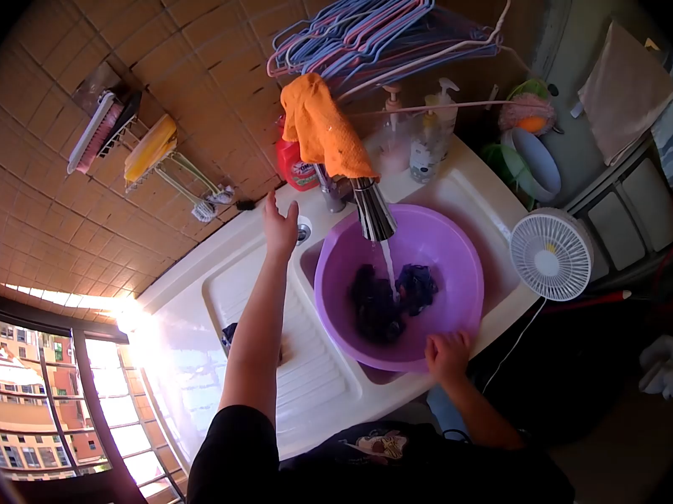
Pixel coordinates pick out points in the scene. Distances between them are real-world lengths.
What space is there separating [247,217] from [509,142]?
2.658 feet

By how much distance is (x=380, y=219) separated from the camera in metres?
0.35

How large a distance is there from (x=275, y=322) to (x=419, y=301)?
1.446 feet

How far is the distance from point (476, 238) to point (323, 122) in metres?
0.55

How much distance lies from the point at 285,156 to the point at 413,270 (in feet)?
1.49

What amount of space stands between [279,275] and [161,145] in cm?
30.9

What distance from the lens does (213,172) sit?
517 mm

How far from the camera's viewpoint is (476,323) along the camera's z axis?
1.748ft

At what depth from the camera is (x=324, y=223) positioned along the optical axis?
66.8 cm

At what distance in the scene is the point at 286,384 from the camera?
0.57 metres

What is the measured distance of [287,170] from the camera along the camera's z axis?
1.858ft

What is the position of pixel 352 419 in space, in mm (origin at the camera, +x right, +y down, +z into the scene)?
(36, 380, 498)

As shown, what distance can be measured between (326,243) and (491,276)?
46.0 centimetres

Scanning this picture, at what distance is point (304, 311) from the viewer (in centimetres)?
63.2

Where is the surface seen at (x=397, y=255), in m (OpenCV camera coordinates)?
(0.183, 0.010, 0.769)

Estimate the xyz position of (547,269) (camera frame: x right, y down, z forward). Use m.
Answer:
(0.451, 0.033, 0.416)

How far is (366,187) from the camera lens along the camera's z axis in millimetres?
311

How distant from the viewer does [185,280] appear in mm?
668
